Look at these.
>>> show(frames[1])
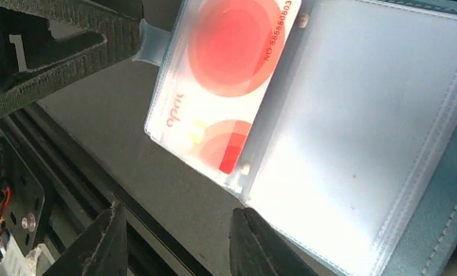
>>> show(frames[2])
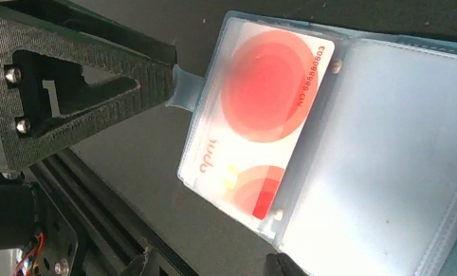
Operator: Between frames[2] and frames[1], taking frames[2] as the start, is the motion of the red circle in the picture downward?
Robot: No
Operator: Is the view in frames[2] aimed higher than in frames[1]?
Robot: Yes
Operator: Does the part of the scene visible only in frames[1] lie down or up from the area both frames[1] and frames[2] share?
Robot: Down
